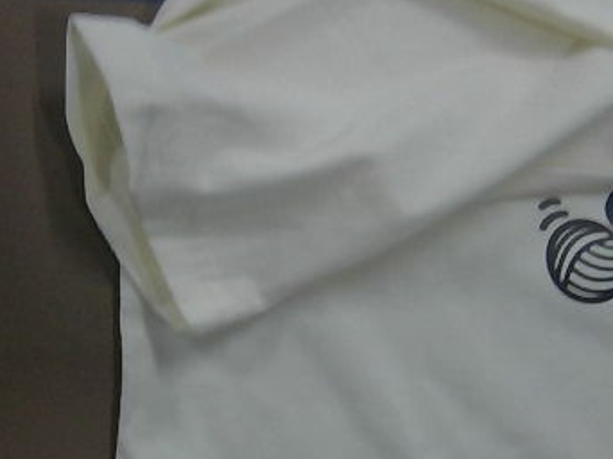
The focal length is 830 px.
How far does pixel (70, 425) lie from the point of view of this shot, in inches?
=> 10.0 inches
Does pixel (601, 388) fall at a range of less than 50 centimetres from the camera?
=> yes
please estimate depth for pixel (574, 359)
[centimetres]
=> 28.8 centimetres
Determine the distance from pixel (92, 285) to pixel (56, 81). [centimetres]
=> 6.9 centimetres
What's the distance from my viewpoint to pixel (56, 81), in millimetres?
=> 274 millimetres
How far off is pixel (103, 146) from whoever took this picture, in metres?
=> 0.258 metres
